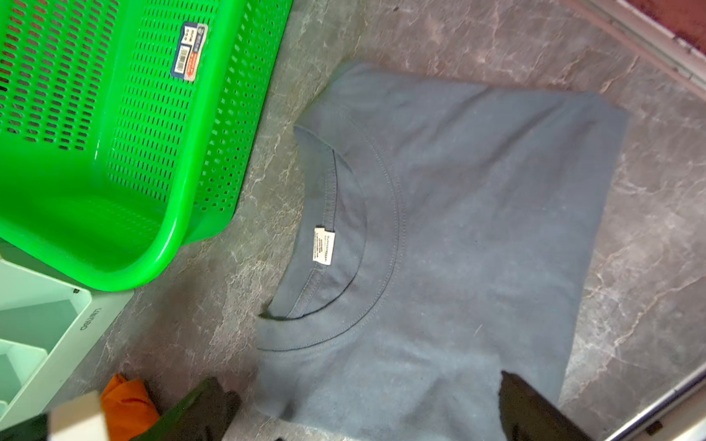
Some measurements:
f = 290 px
**Looking at this photo, what's the depth of the spot at (218, 373)? Measure in mm. No need to be exact.**
277 mm.

**From where the camera is, is the spot at (689, 186) the more distant one compared to the spot at (193, 380)? Yes or no?**
No.

**Which would the camera see as farther away: the spot at (65, 72) or the spot at (408, 156)?**
The spot at (65, 72).

**Which of the spot at (54, 310) and the spot at (657, 349) is the camera farther from?**
The spot at (54, 310).

